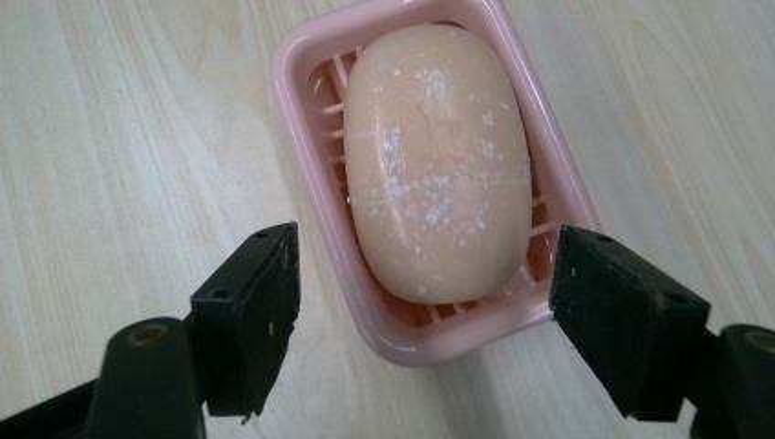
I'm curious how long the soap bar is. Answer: The maximum extent of the soap bar is roughly 8.7 cm.
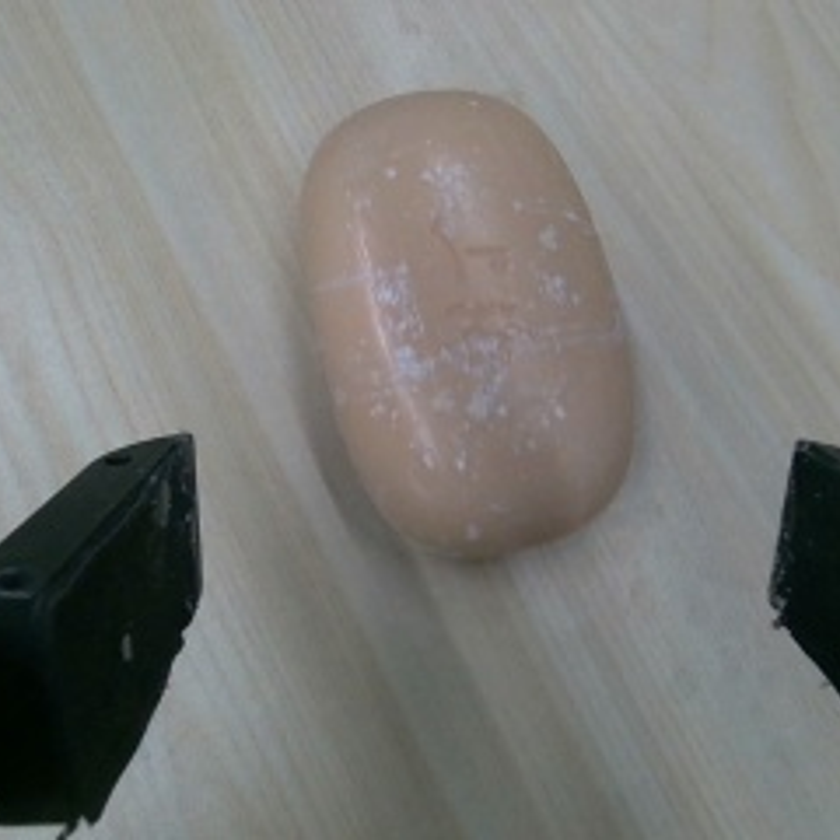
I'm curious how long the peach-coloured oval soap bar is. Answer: The maximum extent of the peach-coloured oval soap bar is roughly 8.9 cm.
